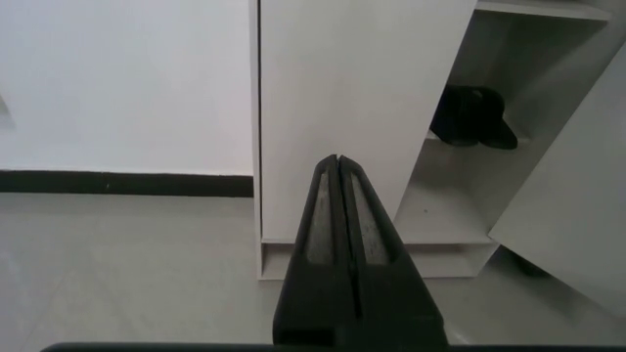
Point column 294, row 22 and point column 14, row 165: which is further from the camera? Answer: Point column 14, row 165
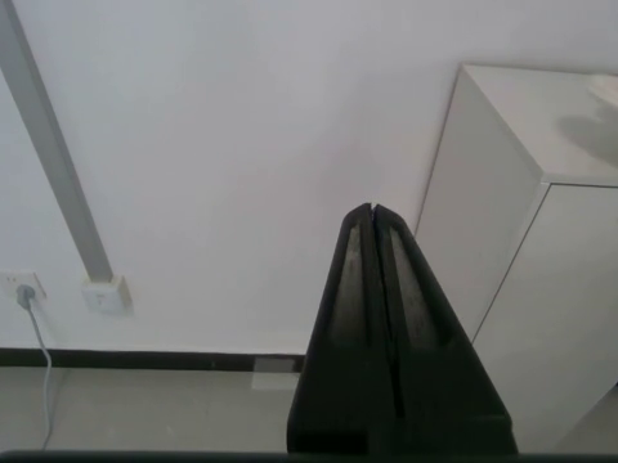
Point column 545, row 90 and point column 586, row 257: which is further from the camera? Answer: Point column 545, row 90
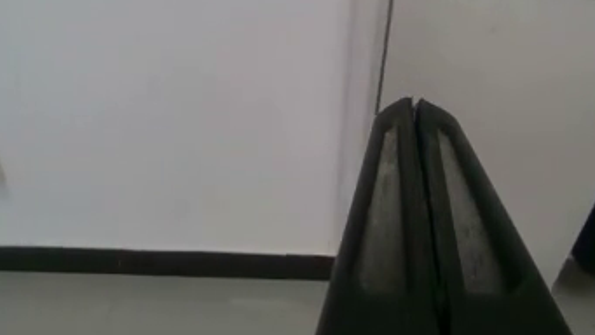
Point column 295, row 61 and point column 435, row 14: which is further from the camera? Answer: Point column 295, row 61
